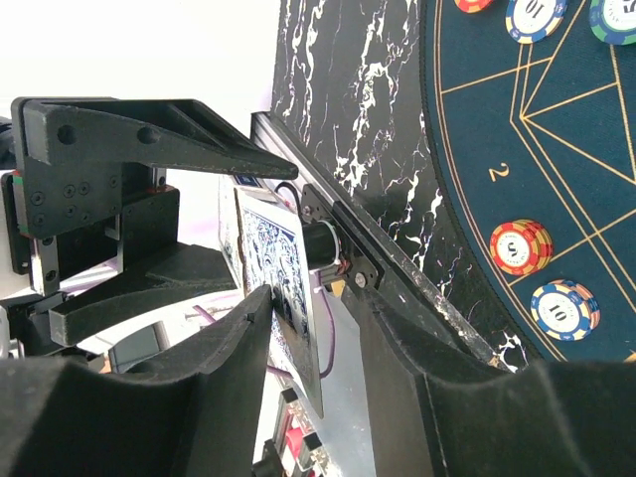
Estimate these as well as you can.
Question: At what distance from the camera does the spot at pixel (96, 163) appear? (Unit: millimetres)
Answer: 187 millimetres

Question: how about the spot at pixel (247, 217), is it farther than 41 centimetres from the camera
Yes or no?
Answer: no

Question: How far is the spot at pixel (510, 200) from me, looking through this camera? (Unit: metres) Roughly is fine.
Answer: 0.29 metres

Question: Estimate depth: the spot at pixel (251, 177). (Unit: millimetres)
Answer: 213 millimetres

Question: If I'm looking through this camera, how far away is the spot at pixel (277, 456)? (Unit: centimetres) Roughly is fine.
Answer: 101 centimetres

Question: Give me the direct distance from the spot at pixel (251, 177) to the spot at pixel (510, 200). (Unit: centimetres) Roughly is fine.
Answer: 20 centimetres

